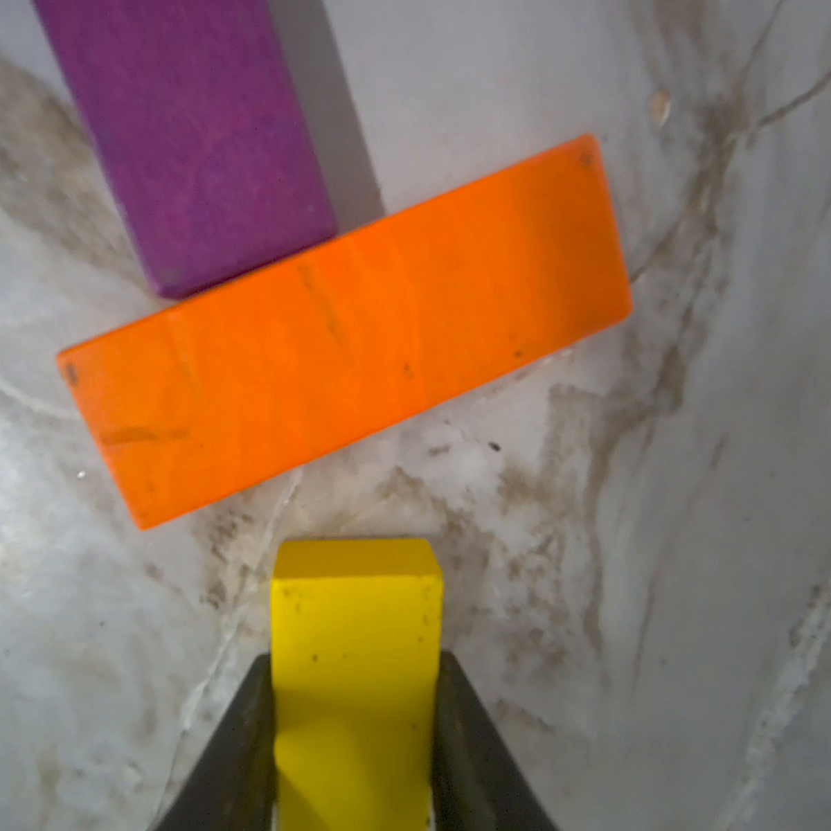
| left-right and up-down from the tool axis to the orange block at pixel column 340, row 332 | Left by 3 mm; up by 66 mm |
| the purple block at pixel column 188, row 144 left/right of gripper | Left |
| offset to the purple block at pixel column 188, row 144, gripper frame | Left by 24 mm; up by 90 mm; forward by 10 mm |
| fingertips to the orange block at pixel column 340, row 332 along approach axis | 7 mm |
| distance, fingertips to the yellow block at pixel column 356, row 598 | 26 mm |
